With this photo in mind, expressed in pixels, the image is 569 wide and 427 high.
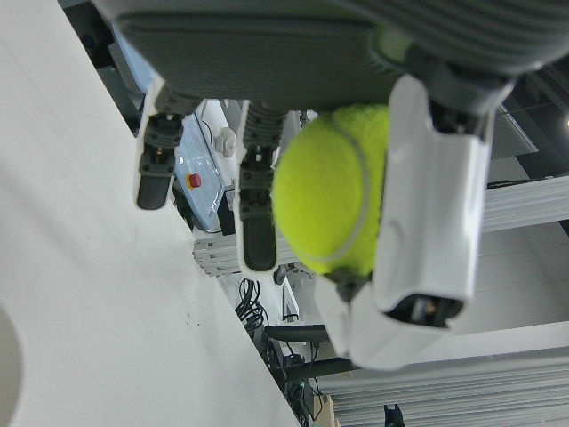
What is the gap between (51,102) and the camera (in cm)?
38.2

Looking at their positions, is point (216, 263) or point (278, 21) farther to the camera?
point (216, 263)

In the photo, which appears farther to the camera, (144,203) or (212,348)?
(212,348)

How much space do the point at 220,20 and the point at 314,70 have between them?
2.3cm

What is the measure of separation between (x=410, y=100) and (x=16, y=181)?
0.350 meters

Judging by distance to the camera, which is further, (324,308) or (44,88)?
(44,88)

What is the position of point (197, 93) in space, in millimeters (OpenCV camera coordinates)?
(-22, -30, 102)

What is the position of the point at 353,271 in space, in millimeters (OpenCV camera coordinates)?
(18, 16, 110)

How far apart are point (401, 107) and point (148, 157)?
0.451ft

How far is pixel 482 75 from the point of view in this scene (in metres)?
0.064

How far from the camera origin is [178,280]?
1.922ft

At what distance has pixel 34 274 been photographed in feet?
1.080

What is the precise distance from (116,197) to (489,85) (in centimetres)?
45.8

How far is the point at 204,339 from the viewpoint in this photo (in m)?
0.637

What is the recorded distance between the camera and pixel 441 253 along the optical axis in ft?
0.245

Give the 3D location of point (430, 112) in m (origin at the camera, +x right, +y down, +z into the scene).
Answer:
(0.026, -0.018, 0.073)

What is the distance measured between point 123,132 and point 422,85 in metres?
0.473

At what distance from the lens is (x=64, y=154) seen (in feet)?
1.279

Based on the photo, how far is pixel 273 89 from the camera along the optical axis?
0.323 ft

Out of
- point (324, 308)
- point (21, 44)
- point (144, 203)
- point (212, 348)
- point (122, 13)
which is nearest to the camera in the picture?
point (122, 13)

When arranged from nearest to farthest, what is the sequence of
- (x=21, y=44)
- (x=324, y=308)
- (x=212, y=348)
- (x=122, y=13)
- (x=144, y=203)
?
(x=122, y=13) → (x=324, y=308) → (x=144, y=203) → (x=21, y=44) → (x=212, y=348)

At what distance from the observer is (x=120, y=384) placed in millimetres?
417

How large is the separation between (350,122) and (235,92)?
1.19 inches
